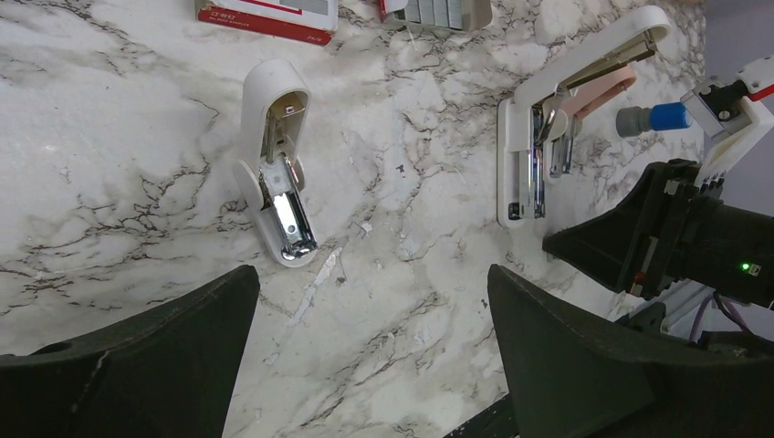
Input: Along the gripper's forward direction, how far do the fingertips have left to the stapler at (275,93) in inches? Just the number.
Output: 1.9
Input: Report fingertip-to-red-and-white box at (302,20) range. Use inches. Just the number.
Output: 5.5
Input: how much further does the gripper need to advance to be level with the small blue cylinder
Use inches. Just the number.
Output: 9.9
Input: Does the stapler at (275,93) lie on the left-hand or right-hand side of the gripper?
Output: left
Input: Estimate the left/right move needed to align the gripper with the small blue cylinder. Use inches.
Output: 11.5 to the right
